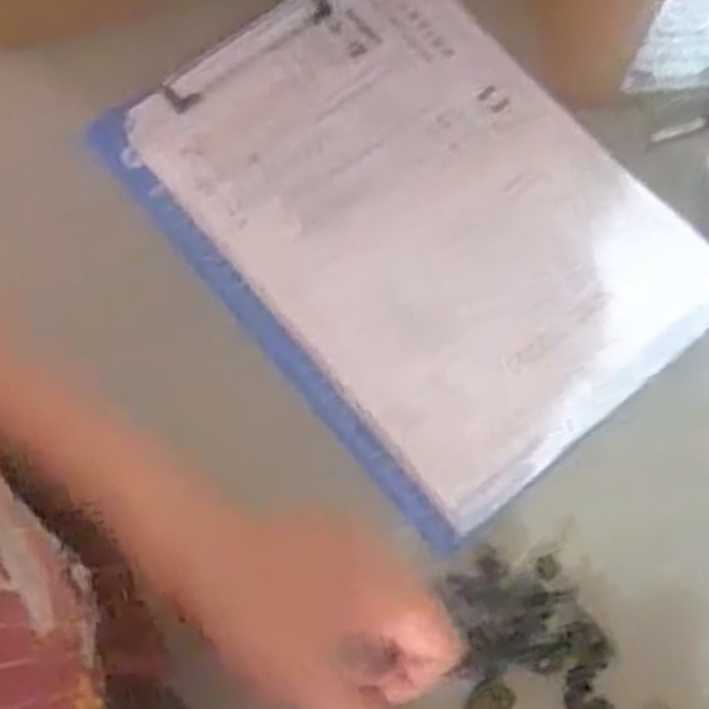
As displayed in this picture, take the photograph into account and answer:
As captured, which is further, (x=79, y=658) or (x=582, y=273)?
(x=582, y=273)

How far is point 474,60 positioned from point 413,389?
0.204m

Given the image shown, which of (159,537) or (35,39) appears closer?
(159,537)

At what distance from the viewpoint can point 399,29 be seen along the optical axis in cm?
60.7

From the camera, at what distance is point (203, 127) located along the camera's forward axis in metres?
0.581

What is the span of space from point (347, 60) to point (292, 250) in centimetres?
12.5

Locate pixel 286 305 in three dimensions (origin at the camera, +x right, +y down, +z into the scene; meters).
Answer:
(-0.038, -0.027, 0.559)

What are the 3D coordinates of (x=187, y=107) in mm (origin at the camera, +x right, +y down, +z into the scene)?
(-97, -144, 585)

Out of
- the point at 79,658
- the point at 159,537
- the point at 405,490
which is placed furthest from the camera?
the point at 405,490

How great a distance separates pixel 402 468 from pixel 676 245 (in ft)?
0.655

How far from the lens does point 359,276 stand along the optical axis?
0.566m

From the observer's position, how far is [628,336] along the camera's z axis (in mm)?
557

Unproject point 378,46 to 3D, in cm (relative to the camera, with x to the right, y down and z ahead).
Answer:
(1.4, -18.5, 60.6)

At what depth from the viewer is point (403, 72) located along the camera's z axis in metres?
0.598

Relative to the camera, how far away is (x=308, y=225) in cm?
57.5

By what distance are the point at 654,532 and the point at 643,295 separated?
5.07 inches

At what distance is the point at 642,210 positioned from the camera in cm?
57.9

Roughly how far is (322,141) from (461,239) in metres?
0.099

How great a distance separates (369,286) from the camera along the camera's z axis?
564 mm

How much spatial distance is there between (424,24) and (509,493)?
11.12 inches

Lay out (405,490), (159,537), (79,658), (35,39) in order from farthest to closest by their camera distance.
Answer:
(35,39) → (405,490) → (159,537) → (79,658)

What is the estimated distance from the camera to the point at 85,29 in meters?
0.611

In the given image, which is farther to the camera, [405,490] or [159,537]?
[405,490]
